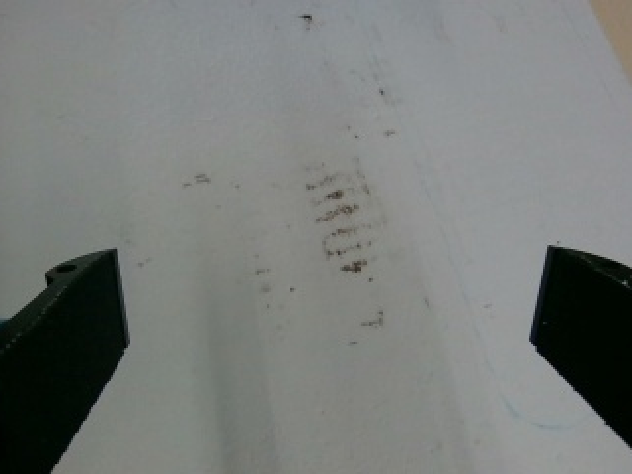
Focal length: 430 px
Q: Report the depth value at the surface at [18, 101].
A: about 9.4 in
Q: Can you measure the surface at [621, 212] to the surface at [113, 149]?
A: about 13.4 in
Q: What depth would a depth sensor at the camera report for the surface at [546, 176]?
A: about 12.1 in
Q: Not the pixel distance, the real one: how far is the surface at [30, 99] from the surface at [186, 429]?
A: about 8.2 in
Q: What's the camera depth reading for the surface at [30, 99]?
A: about 9.5 in
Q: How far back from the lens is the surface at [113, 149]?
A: about 9.6 in
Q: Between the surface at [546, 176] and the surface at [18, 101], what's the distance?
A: about 13.5 in
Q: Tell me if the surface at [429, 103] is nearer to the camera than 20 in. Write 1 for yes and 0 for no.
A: 1
